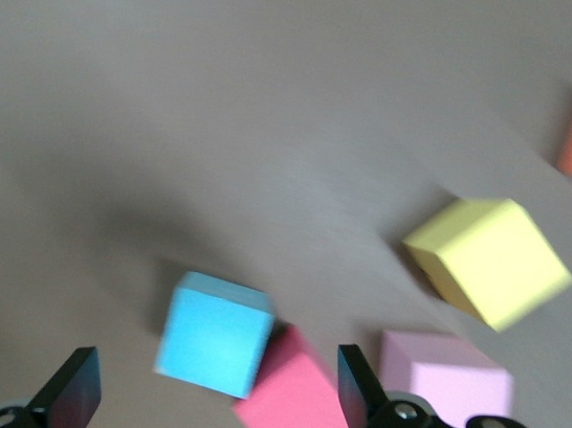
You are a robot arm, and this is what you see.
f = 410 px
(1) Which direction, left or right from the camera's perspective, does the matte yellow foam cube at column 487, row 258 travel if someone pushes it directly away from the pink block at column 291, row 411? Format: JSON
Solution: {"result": "right"}
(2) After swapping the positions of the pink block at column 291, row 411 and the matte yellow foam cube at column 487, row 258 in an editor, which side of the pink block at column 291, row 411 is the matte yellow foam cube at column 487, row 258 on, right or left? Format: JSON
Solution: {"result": "left"}
